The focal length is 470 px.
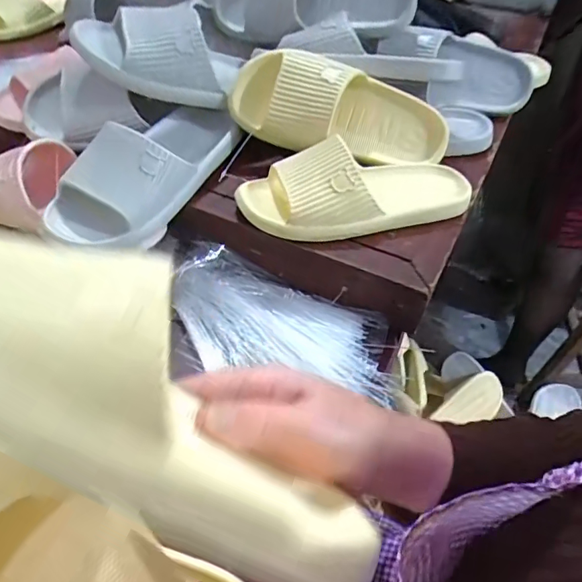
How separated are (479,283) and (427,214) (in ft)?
4.029

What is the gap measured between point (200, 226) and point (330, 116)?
184 millimetres

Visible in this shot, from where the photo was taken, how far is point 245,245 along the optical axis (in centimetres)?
50.8

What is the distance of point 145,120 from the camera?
543 millimetres

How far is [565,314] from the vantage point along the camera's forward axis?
134.7 centimetres

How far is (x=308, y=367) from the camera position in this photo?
44.1 cm

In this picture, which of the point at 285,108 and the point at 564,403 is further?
the point at 564,403

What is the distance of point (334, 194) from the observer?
460 millimetres

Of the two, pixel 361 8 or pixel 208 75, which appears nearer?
pixel 208 75

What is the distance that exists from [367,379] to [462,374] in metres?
0.929

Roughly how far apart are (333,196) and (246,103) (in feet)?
0.520

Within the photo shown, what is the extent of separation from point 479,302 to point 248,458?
151.2cm

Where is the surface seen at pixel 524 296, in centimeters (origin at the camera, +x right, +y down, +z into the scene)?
(68.0, 1.7, 136.9)

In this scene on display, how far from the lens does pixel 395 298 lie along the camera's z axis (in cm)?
45.8

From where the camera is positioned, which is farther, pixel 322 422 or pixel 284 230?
pixel 284 230

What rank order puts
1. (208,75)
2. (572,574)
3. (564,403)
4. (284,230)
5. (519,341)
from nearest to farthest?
1. (572,574)
2. (284,230)
3. (208,75)
4. (564,403)
5. (519,341)

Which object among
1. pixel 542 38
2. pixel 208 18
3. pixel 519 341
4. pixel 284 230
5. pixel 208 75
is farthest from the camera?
pixel 519 341

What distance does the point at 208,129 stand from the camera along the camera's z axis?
0.555 m

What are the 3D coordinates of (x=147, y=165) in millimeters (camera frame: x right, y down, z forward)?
(-141, -123, 464)

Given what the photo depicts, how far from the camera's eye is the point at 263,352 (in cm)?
44.9

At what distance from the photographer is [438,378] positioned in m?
1.390

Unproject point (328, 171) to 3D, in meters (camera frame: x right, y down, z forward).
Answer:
(0.038, -0.119, 0.469)

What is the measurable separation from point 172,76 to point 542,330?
128.3cm
